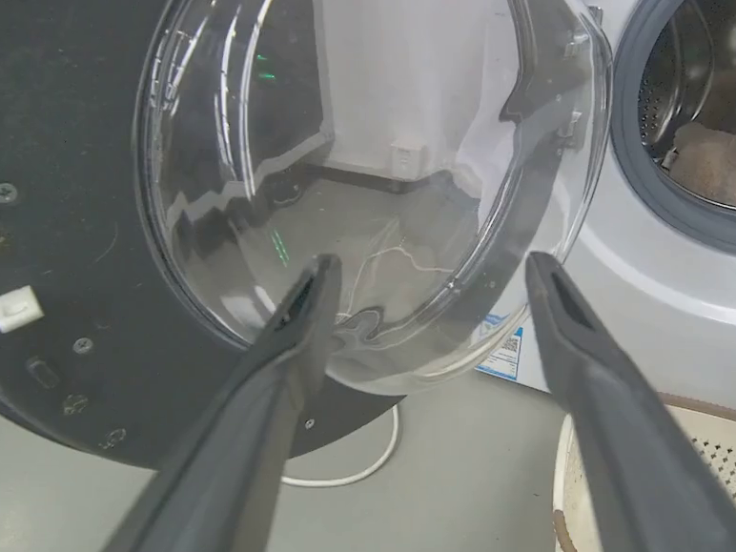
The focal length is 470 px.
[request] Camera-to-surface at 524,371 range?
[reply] Around 681 mm.
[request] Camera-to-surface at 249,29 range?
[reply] Around 207 mm.
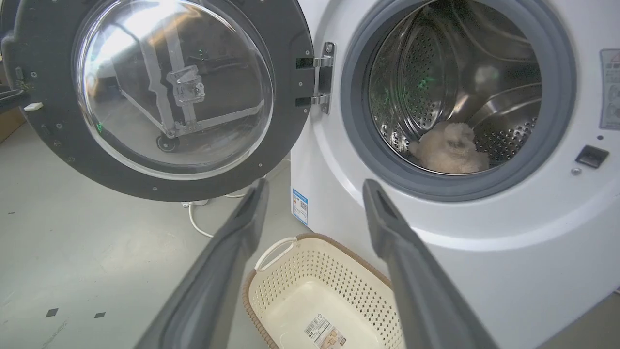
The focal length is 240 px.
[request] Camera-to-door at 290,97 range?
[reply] Around 463 mm.
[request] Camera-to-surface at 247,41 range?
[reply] Around 324 mm.
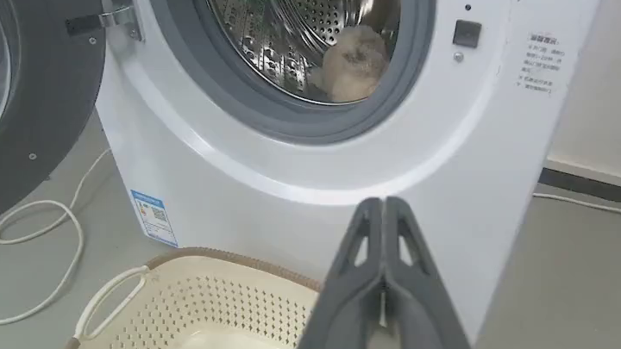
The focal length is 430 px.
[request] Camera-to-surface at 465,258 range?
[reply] Around 476 mm.
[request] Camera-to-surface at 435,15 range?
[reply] Around 375 mm.
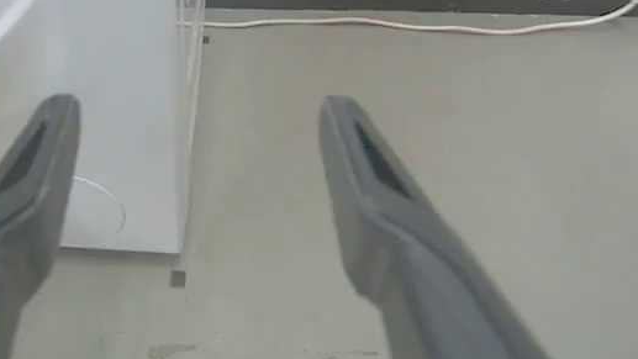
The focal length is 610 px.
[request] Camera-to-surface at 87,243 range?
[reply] Around 614 mm.
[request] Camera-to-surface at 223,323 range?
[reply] Around 630 mm.
